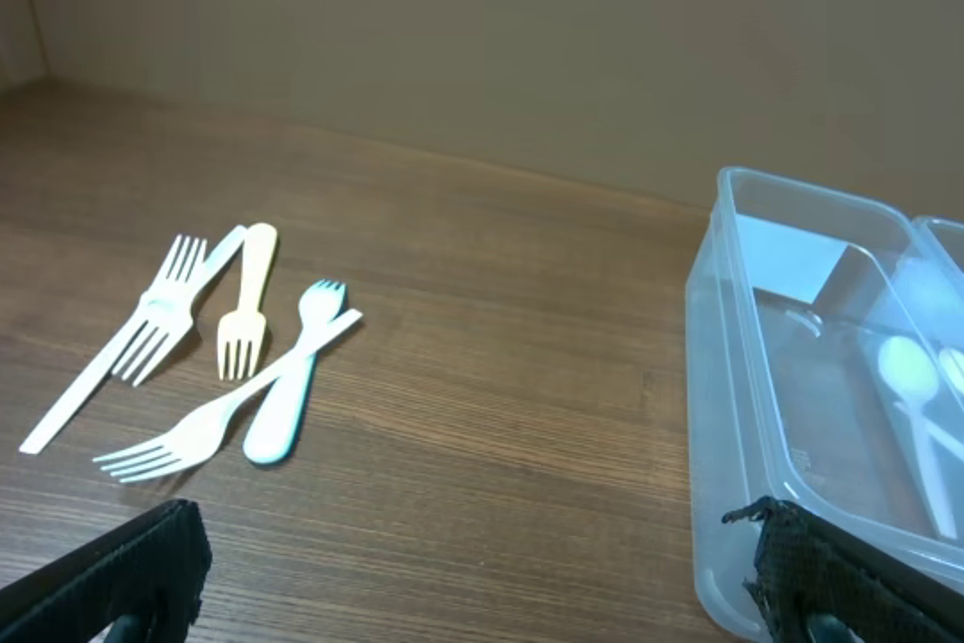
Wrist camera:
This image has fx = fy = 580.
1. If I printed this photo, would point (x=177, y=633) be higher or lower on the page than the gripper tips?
Lower.
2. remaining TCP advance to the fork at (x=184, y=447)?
153 mm.
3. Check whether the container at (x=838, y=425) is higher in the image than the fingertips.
Yes.
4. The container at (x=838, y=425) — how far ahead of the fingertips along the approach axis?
231 mm.
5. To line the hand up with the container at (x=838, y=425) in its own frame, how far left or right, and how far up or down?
226 mm to the right; 148 mm down.
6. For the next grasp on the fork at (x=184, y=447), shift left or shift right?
Left.
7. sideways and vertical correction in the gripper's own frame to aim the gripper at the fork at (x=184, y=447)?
145 mm to the left; 104 mm down.
